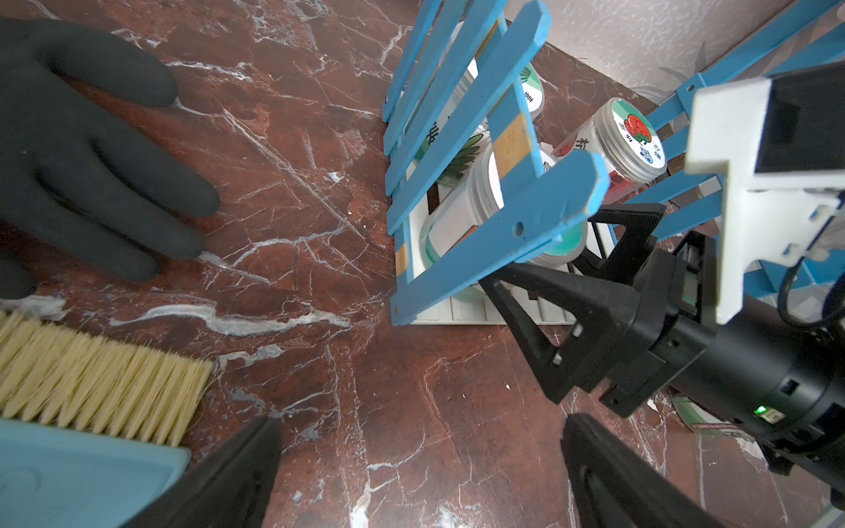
Are my fingertips within 14 inches of the brush at x=83, y=382?
Answer: Yes.
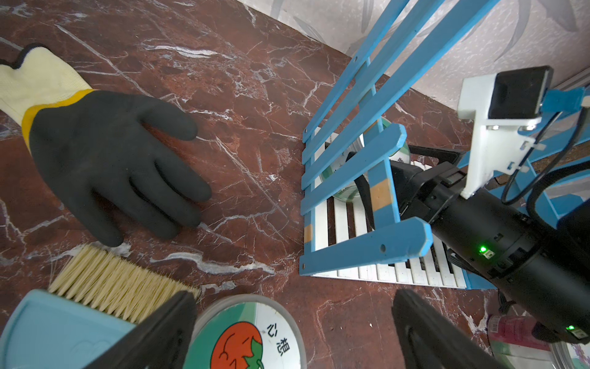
Are my fingertips within 14 inches of the brush at x=99, y=279?
Answer: Yes.
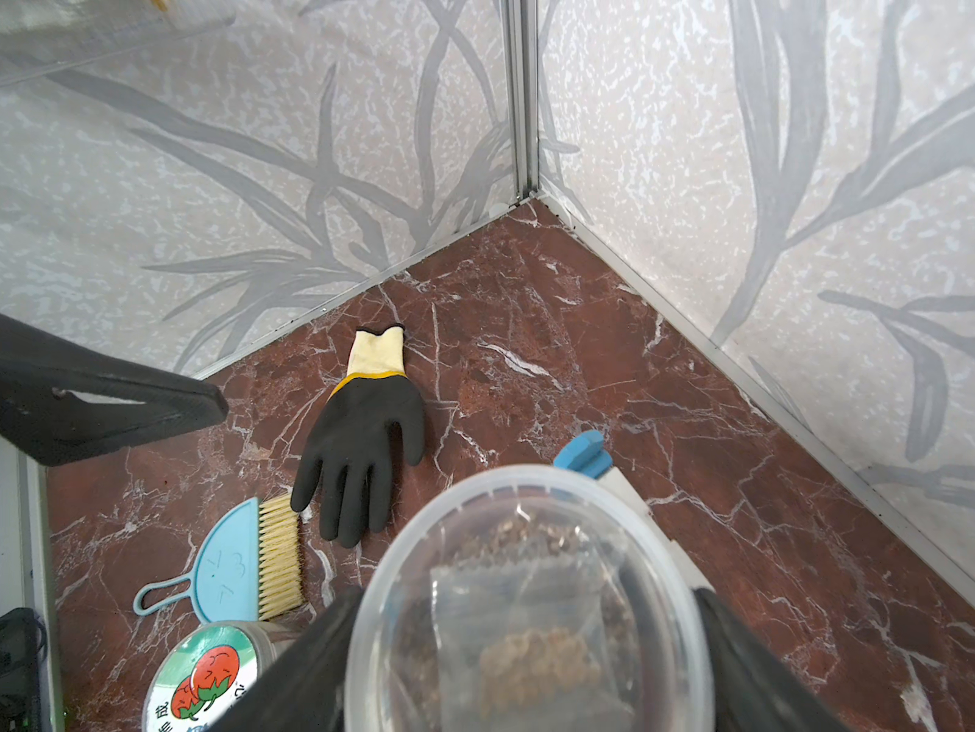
Are my fingertips within 20 inches of the black glove at x=377, y=400?
Answer: Yes.
